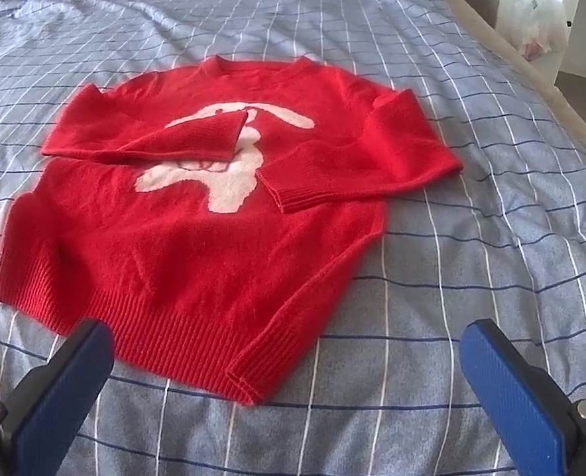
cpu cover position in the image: no cpu cover in view
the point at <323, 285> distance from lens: 11.5 in
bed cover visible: yes
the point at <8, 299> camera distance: 11.1 in
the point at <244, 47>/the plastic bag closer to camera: the point at <244, 47>
